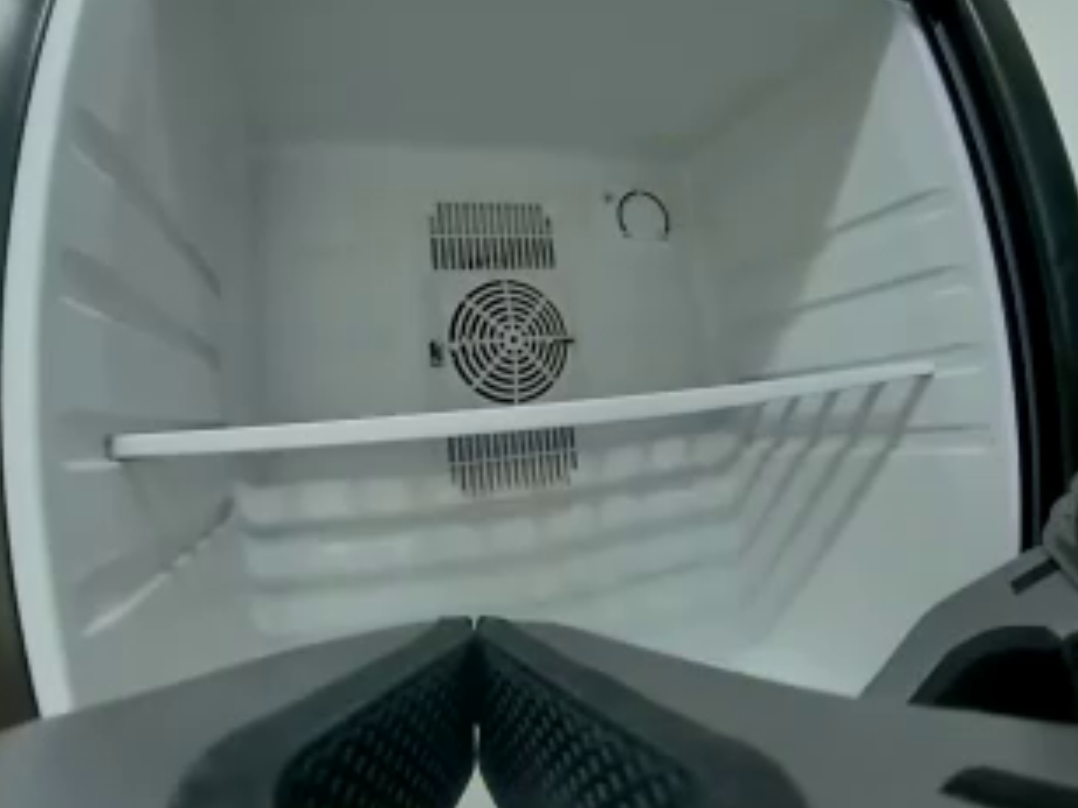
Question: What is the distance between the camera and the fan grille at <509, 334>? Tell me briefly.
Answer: The range from the camera to the fan grille at <509, 334> is 13.3 inches.

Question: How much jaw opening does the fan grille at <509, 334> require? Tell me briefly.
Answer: To fit around the fan grille at <509, 334>, the fingers should spread 3.1 inches.

